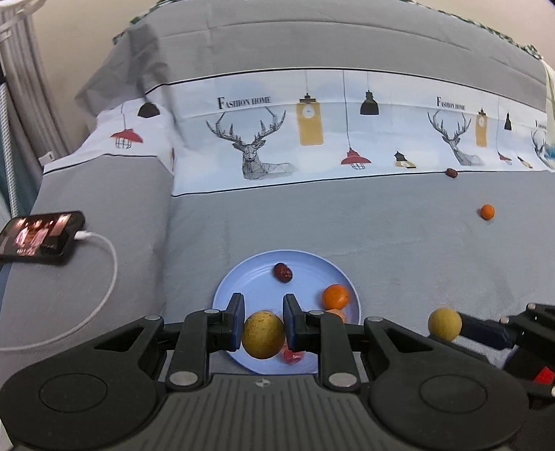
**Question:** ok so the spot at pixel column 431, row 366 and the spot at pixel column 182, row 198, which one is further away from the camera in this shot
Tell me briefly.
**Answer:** The spot at pixel column 182, row 198, I'd say.

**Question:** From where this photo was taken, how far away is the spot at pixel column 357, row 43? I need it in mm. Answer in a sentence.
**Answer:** That's 548 mm.

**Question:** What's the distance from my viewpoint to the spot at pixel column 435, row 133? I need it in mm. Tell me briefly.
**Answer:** Maybe 678 mm.

